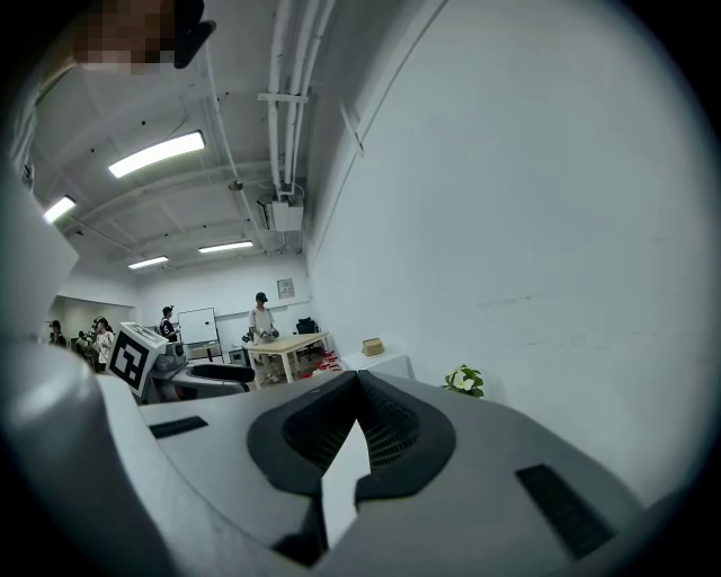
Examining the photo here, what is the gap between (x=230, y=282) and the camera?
14.338 ft

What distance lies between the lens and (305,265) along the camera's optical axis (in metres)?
5.477

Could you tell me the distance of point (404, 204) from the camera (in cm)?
71.8

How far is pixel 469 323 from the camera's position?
509 mm

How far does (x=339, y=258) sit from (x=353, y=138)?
1141mm

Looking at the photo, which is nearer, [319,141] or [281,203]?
[319,141]

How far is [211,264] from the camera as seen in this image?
4124 mm

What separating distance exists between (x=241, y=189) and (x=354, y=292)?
6.942 feet

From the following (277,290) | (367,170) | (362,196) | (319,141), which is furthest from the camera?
(277,290)

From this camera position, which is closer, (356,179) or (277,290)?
(356,179)

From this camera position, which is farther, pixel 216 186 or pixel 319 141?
pixel 216 186

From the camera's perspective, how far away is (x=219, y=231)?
3.482m

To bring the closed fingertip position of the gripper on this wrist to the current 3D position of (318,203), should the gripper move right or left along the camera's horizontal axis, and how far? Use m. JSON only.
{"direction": "left", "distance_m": 0.597}

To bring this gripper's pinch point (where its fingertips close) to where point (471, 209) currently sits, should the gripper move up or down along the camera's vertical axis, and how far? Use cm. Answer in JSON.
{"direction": "up", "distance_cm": 28.9}

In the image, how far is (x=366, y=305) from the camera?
1325 mm

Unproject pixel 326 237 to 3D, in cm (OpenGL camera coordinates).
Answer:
(-43.4, 67.3, -226.3)

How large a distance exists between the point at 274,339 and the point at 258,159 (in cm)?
328.8

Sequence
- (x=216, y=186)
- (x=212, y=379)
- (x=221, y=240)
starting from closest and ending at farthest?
(x=212, y=379) → (x=216, y=186) → (x=221, y=240)

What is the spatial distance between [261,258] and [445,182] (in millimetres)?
5530

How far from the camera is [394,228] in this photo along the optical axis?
824 mm

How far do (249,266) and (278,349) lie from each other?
3735 millimetres

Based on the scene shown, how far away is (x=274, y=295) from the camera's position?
4952 millimetres

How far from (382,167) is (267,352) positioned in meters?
2.536

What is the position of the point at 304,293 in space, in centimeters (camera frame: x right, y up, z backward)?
(-173.3, -25.2, -539.8)

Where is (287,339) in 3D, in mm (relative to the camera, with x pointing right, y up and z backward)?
(-1266, -980, -2867)

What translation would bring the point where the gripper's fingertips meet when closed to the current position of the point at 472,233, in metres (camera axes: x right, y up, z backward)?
(0.363, 0.214, -0.345)

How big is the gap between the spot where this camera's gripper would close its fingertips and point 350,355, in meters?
0.955
